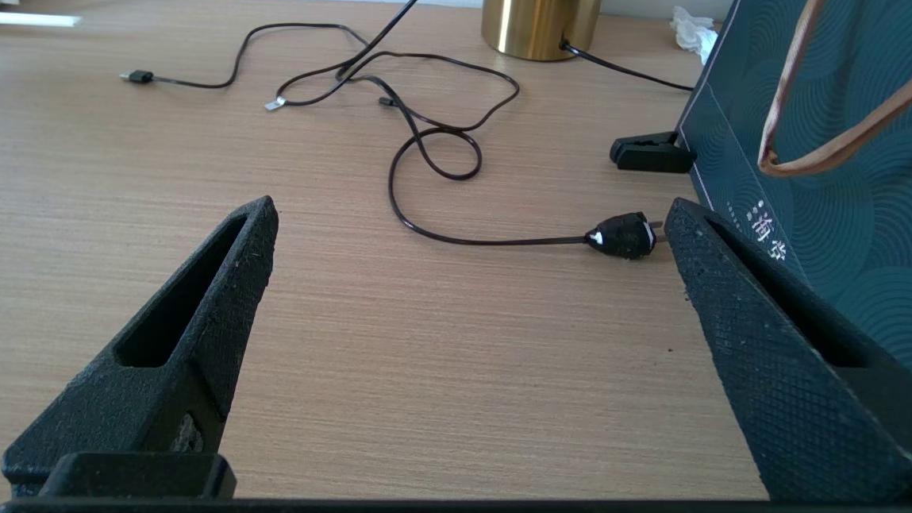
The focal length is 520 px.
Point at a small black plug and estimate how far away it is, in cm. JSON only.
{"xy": [622, 237], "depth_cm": 35.4}
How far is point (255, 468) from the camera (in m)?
0.265
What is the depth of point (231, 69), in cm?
51.3
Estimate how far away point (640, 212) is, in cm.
36.1
